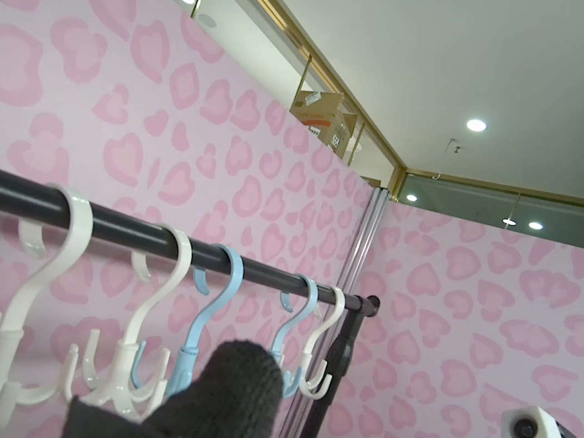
(1) Does the point at [360, 230] appear deeper in the image than the point at [205, 103]?
Solution: yes
(2) Give me the range from the camera to the point at [502, 353]. A rough figure will do. Reply in plain English.
Solution: The image puts the point at [502, 353] at a depth of 30 inches.
(3) Range to the point at [250, 230]? A rough figure will do. Reply in plain English.
Solution: The distance between the lens and the point at [250, 230] is 27 inches.
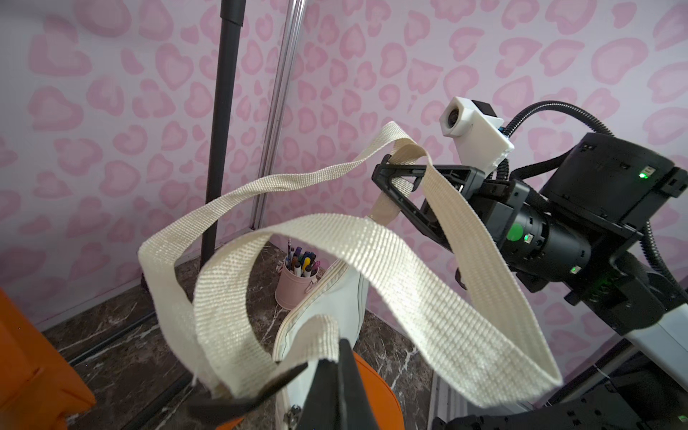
(4) Does the point at [210, 180] appear deeper in the image than the point at [606, 159]?
Solution: yes
(5) Give me the range from the camera to the point at [600, 103]. A rough figure will do. Reply in plain English.
Solution: The image puts the point at [600, 103] at a depth of 18 inches.
(6) Range to the point at [460, 385]? A rough figure will do. Reply in plain English.
Solution: The distance between the lens and the point at [460, 385] is 3 inches.
